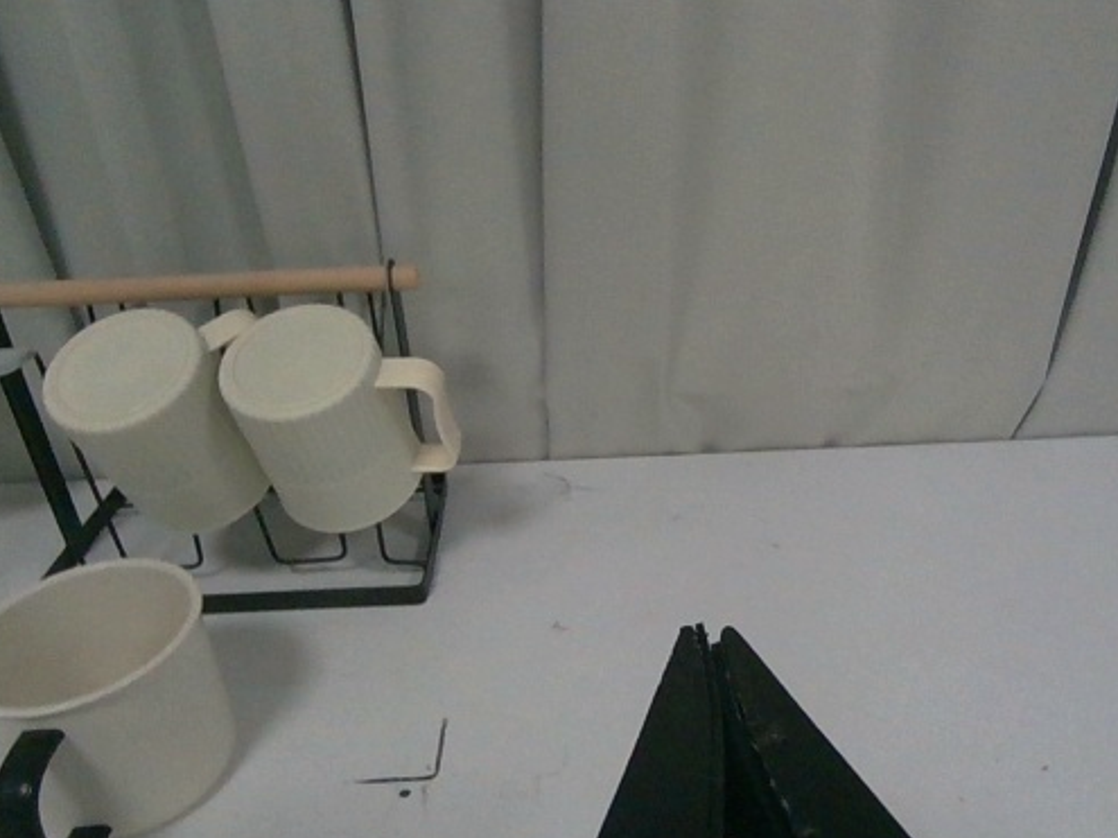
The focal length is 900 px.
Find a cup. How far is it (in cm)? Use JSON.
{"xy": [98, 667], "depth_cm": 42.2}
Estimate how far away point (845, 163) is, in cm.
51.6
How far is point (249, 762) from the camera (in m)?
0.419
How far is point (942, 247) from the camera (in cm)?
54.9
